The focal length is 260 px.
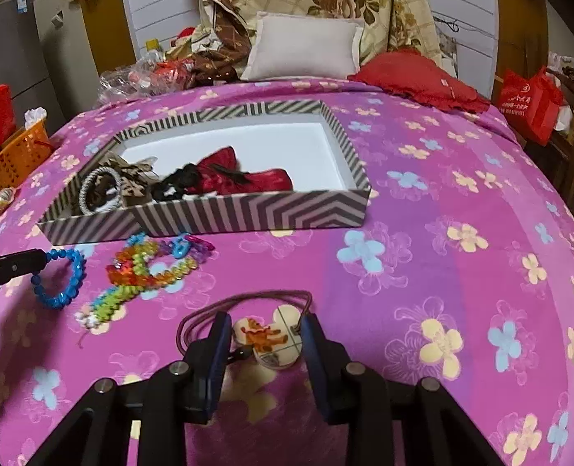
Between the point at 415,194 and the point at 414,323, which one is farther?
the point at 415,194

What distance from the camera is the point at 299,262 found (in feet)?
0.568

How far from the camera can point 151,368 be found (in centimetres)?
11.8

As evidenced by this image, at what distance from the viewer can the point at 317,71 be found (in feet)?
2.337

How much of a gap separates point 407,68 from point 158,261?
72.9cm

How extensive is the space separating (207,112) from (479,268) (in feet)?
1.230

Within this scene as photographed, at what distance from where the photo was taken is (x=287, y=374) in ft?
0.391

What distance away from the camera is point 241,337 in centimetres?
11.7

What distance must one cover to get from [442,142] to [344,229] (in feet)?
0.924

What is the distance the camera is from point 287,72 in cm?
73.8

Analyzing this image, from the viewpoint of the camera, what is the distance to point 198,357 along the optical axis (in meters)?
0.078

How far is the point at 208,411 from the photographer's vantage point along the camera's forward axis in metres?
0.059

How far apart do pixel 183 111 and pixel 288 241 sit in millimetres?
392

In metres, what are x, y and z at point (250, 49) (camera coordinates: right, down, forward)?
(-0.119, -0.711, 0.779)

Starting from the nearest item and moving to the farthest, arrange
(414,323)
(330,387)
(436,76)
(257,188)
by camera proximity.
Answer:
(330,387) → (414,323) → (257,188) → (436,76)

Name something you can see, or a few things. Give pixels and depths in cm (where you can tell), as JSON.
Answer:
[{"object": "mouse-shaped charm", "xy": [270, 336], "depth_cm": 11.5}, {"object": "thin brown cord", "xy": [249, 298]}]

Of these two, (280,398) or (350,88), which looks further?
(350,88)

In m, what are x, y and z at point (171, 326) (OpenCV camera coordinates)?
(-0.072, 0.058, 0.139)
